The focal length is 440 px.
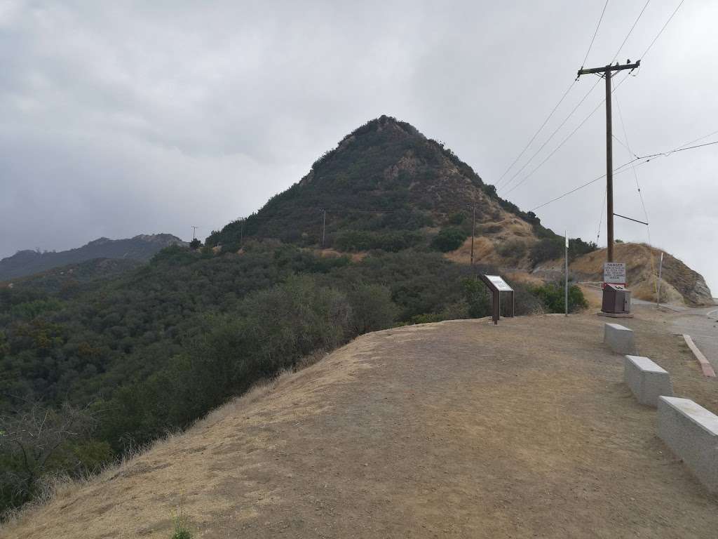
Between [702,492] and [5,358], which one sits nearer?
[702,492]

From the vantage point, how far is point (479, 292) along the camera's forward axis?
66.5ft

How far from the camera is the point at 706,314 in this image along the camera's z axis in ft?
56.7

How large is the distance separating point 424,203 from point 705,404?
62.4 m

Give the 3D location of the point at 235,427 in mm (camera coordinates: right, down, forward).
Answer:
(-1796, 2284, 6398)

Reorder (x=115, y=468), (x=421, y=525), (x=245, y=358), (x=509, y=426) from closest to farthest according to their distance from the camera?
(x=421, y=525), (x=509, y=426), (x=115, y=468), (x=245, y=358)

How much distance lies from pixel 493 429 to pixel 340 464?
1.97 m

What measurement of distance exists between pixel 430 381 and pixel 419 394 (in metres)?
0.75

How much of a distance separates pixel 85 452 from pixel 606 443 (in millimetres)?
11585

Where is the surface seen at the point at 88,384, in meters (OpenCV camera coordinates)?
(-14.94, 6.38, 24.38)

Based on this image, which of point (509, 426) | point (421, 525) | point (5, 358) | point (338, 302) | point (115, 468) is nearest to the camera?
point (421, 525)

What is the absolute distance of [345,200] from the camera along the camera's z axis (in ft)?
241

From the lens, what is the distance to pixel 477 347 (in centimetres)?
1003

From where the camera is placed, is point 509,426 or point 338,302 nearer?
point 509,426

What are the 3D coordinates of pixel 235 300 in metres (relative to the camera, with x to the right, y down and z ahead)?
(-9.62, 2.37, 34.28)

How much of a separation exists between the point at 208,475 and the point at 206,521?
1084 mm

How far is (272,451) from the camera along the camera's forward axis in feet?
16.4

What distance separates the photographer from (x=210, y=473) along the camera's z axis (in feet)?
15.2

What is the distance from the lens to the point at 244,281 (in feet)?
124

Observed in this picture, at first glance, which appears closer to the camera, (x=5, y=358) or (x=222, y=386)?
(x=222, y=386)

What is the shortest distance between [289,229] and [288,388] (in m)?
60.3

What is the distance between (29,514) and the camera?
17.5 ft

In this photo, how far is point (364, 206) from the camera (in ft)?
230
